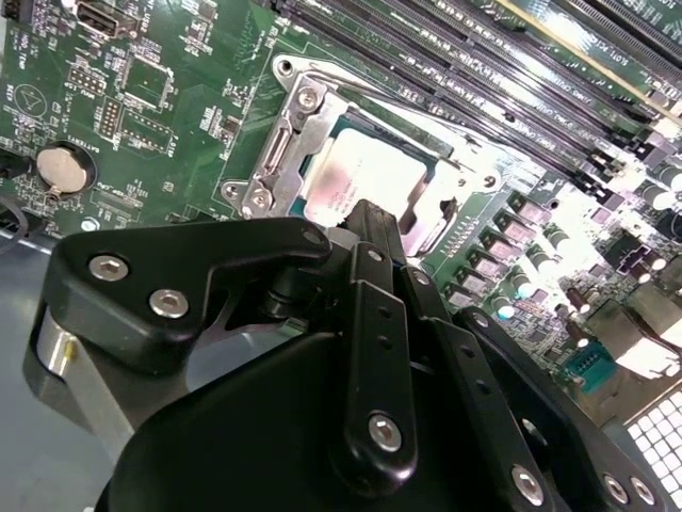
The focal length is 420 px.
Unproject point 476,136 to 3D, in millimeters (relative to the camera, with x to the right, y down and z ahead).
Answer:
(55, -47, 168)

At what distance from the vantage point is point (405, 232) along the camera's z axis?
0.581ft

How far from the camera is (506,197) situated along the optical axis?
18.3 centimetres

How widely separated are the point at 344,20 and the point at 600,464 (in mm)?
149

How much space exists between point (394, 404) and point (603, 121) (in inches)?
5.97

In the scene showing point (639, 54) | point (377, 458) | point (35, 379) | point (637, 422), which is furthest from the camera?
point (637, 422)

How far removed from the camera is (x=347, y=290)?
4.07 inches

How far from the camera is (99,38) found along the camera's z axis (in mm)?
155

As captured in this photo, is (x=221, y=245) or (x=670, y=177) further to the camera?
(x=670, y=177)

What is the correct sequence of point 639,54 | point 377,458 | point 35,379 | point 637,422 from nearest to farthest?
point 377,458, point 35,379, point 639,54, point 637,422

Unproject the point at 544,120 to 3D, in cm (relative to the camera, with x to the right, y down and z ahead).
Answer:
(8.0, -5.2, 16.3)

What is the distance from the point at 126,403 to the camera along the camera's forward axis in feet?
0.219

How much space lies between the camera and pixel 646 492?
8.5 cm

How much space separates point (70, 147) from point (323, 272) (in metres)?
0.132

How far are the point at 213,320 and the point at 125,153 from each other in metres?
0.116

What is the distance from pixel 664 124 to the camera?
0.478ft

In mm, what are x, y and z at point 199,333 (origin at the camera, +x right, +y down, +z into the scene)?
(-24, 14, 73)

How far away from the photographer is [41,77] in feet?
0.534

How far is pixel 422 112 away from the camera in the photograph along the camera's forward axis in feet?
0.537

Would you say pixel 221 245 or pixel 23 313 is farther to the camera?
pixel 23 313

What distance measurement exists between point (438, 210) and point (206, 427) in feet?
0.430

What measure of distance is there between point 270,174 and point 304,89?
0.037 m

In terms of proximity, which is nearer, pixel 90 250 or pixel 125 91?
pixel 90 250
